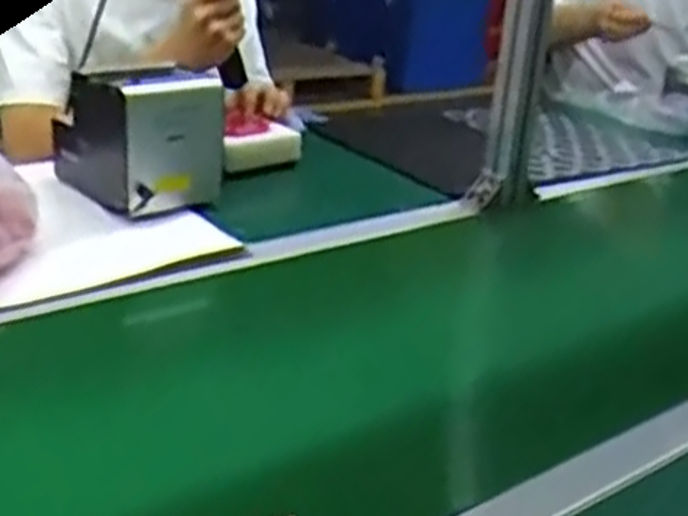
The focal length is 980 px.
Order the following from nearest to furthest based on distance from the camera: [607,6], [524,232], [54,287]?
[54,287]
[524,232]
[607,6]

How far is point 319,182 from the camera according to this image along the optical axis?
1.315 meters

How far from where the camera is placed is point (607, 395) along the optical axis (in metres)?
1.303

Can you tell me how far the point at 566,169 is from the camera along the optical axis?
136.6 cm

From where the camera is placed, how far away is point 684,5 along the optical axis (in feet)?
6.533

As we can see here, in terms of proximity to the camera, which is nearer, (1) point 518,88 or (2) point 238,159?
(1) point 518,88

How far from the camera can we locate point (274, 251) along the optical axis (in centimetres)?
106.9

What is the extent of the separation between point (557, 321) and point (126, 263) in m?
0.575

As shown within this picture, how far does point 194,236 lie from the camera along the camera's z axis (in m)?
1.075

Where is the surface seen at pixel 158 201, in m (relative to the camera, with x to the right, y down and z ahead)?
(-0.207, -0.063, 1.098)

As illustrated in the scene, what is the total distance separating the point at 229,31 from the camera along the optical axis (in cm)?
120.1

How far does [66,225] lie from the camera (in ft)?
3.595

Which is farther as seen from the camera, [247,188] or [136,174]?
[247,188]

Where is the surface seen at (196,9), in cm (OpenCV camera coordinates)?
(-18.0, -30.3, 120.1)

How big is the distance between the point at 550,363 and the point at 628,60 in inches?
38.06

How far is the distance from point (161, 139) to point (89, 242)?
0.449 feet

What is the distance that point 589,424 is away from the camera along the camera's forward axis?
4.440 feet

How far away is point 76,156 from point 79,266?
160 millimetres

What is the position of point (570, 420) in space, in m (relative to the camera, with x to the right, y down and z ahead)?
(0.319, 0.229, 1.365)

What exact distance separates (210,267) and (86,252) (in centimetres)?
13.3

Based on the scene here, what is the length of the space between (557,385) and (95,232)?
2.179 feet

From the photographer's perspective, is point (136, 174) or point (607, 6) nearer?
point (136, 174)

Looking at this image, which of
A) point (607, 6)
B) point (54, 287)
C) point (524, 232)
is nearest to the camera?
point (54, 287)
